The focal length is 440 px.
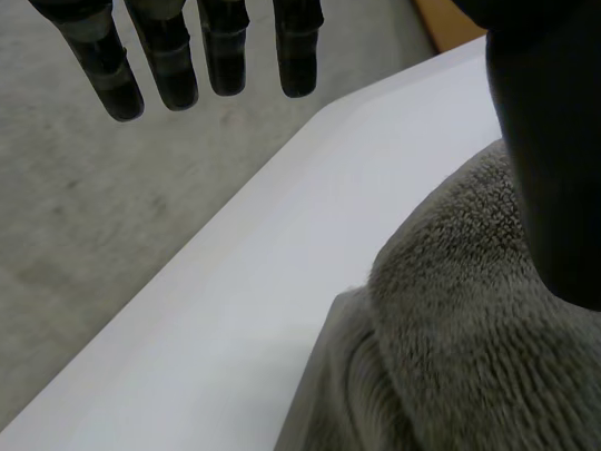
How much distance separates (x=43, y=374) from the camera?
534 millimetres

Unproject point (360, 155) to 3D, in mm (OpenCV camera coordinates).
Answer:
(83, -98, 611)

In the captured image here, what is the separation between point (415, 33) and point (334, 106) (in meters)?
0.54

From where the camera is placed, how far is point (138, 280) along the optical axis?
24.71 inches

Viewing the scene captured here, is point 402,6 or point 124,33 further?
point 402,6

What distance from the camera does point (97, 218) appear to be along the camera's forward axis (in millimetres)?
601

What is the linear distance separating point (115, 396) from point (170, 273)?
0.22m

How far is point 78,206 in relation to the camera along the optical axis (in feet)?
1.92

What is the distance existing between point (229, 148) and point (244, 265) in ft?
1.04

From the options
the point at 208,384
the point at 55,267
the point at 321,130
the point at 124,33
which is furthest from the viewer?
the point at 321,130

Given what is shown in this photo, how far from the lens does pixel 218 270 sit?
54.0 cm

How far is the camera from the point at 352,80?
1.02m

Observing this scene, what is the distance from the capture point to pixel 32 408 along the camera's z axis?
1.652 feet

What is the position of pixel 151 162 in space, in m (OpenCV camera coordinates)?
(-0.224, -0.096, 0.665)

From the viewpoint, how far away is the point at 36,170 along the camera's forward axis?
55.7cm

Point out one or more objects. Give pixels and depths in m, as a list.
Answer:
- grey floor [42, 241]: 0.553 m

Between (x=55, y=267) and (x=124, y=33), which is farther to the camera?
(x=124, y=33)

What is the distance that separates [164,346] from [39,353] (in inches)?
7.82
